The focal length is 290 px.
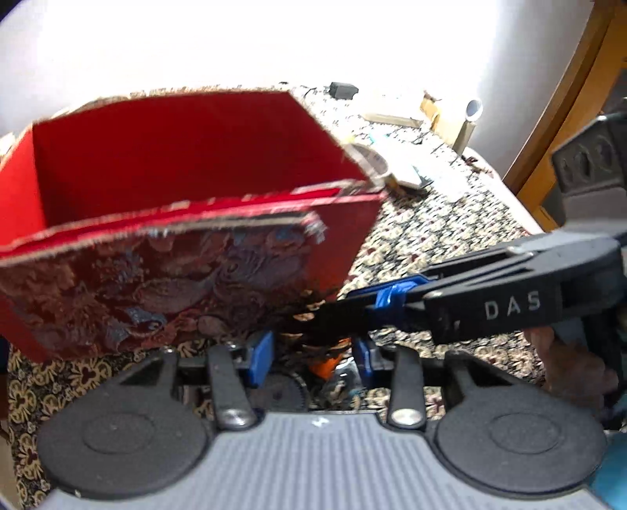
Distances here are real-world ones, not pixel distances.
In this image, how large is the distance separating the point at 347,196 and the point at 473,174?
0.522 metres

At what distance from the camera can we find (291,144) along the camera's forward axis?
0.940 ft

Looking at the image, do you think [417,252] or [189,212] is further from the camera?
[417,252]

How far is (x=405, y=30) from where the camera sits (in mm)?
587

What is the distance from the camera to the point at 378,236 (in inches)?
13.79

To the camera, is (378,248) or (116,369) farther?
(378,248)

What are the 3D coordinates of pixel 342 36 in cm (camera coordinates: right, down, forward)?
(4.7, -55.8, 56.6)

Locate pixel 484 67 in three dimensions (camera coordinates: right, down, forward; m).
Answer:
(0.559, -0.673, 0.733)

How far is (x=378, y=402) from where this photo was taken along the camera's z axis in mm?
225

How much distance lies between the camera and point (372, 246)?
33.8 centimetres

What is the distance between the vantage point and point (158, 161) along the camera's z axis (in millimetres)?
263

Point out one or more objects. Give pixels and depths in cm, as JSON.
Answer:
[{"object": "patterned cloth", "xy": [431, 243], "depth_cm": 36.9}, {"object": "red box", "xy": [173, 220], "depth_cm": 12.5}]

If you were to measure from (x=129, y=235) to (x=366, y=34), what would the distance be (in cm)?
76.0

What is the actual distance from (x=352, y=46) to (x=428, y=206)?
0.501 metres

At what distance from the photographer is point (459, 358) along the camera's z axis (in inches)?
3.52

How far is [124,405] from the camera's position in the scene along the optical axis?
54 mm

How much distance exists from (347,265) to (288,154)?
0.490ft

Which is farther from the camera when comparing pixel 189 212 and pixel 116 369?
pixel 116 369
